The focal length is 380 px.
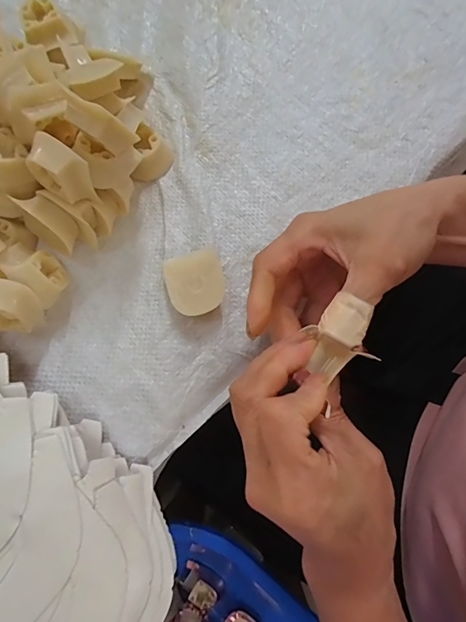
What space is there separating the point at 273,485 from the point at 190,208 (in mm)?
207

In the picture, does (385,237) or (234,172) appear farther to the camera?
(234,172)

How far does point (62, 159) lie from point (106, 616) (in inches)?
10.66

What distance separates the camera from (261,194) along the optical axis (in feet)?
0.98

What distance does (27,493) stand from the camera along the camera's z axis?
0.22 meters

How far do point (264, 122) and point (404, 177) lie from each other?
0.389ft

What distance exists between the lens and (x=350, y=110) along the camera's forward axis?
1.017 ft

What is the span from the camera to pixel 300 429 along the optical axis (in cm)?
16.4

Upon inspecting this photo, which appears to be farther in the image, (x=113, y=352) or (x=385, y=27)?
(x=385, y=27)

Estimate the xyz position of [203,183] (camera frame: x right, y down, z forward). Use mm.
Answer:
(-23, -100, 301)

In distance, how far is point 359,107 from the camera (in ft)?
1.02

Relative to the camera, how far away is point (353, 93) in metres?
0.31

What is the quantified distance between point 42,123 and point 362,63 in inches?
10.04

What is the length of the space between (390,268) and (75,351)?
214 millimetres

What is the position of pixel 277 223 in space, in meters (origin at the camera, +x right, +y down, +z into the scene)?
(0.034, -0.066, 0.291)

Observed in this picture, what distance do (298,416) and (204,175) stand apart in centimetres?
21.1

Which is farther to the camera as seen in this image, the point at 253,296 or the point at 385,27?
the point at 385,27

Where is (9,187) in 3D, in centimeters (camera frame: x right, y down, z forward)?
(-14.7, -8.1, 25.2)

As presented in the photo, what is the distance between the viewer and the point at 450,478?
252mm

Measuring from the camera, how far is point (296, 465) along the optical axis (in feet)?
0.53

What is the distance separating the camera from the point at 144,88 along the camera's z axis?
0.32m

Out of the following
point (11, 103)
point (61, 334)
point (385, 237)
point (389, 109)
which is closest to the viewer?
point (385, 237)

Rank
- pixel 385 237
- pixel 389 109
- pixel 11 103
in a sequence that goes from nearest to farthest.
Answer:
pixel 385 237 < pixel 11 103 < pixel 389 109
